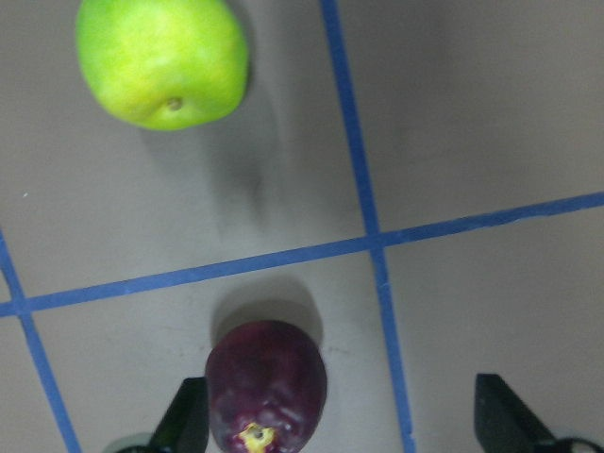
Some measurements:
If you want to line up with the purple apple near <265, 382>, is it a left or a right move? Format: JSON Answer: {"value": "left"}
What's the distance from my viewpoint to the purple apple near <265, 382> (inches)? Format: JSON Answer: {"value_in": 9.3}
